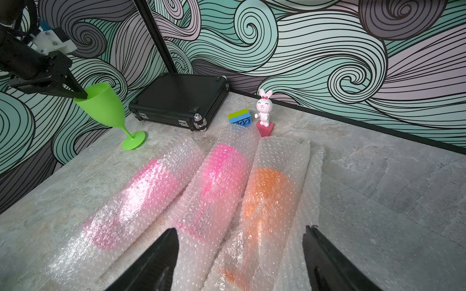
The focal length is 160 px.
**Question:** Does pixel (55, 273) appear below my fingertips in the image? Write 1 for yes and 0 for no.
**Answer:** 1

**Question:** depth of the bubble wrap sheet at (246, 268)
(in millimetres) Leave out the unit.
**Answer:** 235

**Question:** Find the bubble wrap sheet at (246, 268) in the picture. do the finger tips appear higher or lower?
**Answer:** higher

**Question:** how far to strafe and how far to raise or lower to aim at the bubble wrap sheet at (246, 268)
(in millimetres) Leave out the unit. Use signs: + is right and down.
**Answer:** 15, 166

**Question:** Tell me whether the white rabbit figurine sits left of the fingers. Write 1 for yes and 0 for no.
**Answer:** 0

